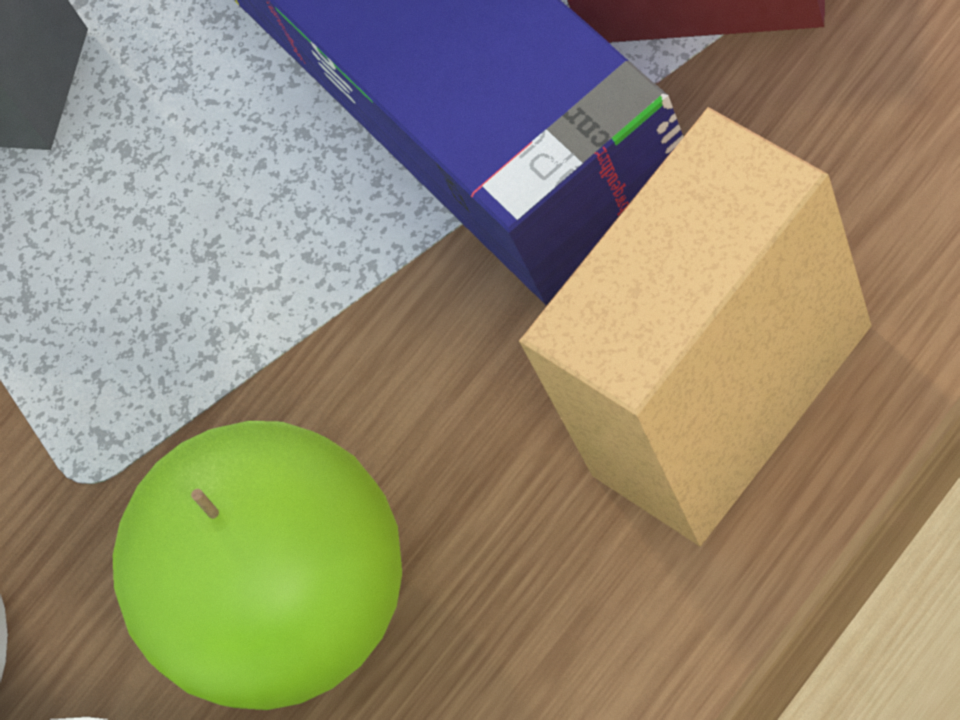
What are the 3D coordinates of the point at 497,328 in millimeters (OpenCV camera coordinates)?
(4, -7, 639)

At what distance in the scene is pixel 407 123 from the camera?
0.625 meters

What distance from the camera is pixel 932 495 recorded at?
61.4 cm

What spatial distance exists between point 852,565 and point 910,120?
0.362ft

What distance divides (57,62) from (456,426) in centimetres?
15.1

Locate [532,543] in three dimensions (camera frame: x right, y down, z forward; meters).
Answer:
(0.012, 0.041, 0.612)

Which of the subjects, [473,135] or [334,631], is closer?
[334,631]

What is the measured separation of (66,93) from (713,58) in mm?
168

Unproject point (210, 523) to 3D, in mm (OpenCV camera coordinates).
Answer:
(-56, 34, 568)

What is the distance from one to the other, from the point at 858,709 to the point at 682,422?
2.239ft

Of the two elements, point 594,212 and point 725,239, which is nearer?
point 725,239

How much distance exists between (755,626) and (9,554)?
18.1 centimetres

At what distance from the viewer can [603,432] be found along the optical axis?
0.572 metres

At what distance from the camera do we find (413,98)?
62.7cm

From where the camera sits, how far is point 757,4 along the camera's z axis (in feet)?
2.117

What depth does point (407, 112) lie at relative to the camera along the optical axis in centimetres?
62.6

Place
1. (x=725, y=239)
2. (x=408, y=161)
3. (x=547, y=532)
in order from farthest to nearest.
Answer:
(x=408, y=161) > (x=547, y=532) > (x=725, y=239)

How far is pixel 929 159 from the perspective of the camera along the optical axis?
63.0 centimetres

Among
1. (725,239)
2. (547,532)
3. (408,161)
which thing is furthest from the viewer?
(408,161)

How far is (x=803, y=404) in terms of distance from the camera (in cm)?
60.6

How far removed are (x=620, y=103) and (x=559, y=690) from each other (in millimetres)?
132

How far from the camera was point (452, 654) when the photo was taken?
60.5 cm
